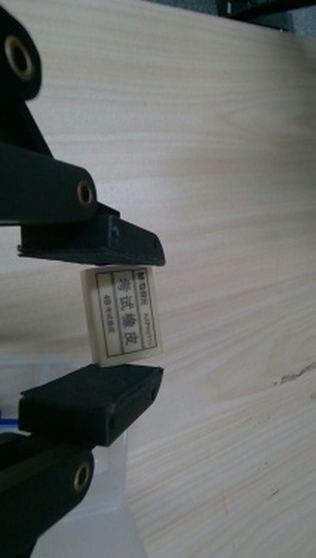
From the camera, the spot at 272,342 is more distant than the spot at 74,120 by 6.3 centimeters.
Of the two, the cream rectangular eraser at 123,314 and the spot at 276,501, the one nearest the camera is the cream rectangular eraser at 123,314.
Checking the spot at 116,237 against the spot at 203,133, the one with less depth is the spot at 116,237.
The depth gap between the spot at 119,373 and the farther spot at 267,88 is 15.6 centimeters.
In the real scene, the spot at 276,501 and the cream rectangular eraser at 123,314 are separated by 24.2 centimeters, point to point.
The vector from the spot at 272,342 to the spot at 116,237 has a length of 20.1 centimeters.
